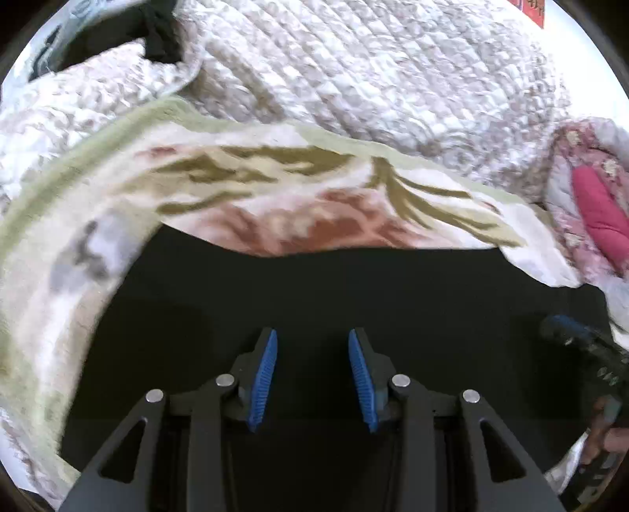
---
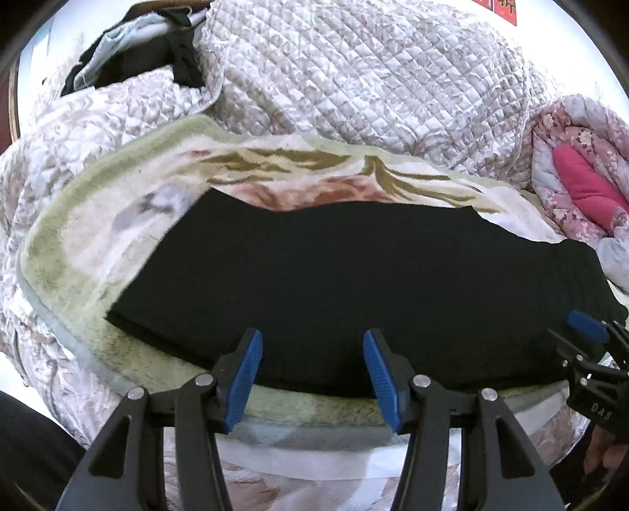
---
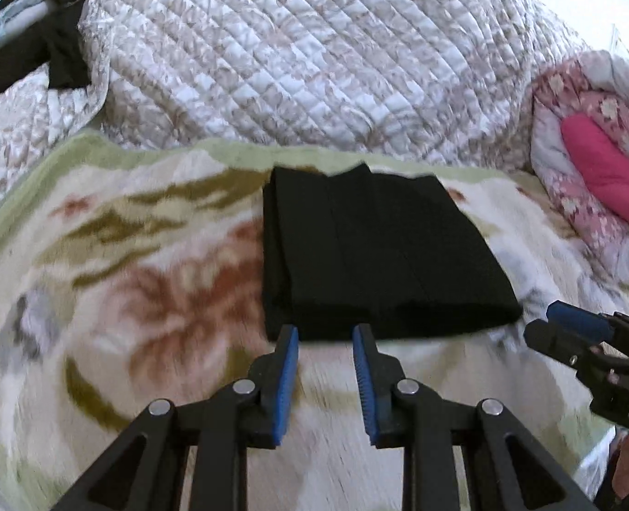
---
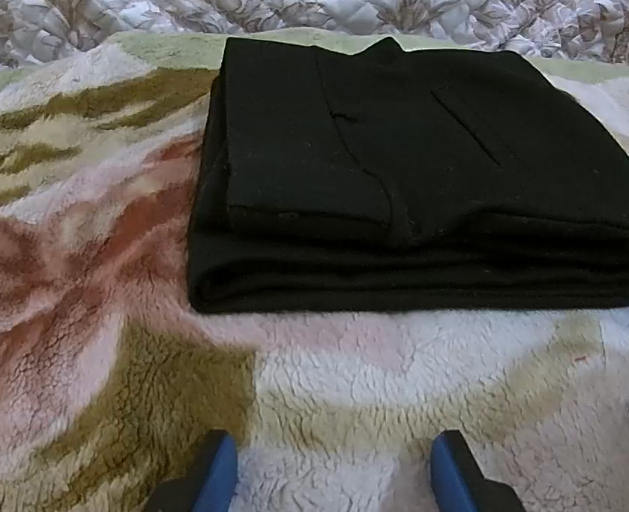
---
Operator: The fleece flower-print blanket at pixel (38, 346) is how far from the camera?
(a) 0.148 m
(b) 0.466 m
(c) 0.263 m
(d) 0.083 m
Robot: a
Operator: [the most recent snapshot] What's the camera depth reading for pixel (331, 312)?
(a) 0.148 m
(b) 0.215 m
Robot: a
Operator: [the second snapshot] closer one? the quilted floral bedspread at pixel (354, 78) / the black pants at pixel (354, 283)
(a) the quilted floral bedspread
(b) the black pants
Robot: b
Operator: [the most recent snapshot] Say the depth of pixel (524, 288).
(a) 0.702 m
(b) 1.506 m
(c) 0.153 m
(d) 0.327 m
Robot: c
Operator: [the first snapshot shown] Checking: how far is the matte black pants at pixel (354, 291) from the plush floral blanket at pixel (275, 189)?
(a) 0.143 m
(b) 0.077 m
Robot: a
